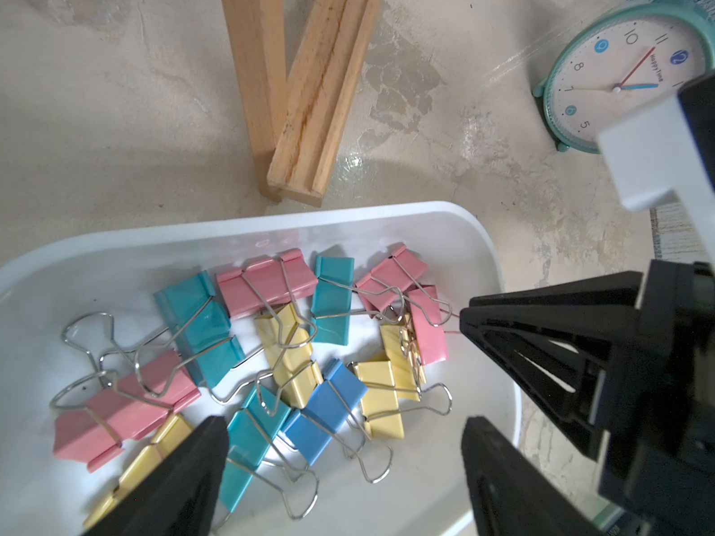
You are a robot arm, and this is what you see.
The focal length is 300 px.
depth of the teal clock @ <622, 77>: 28.6 centimetres
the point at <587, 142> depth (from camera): 33.5 centimetres
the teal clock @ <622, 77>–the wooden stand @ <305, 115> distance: 32.5 centimetres
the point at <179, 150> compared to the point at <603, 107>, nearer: The point at <179, 150>
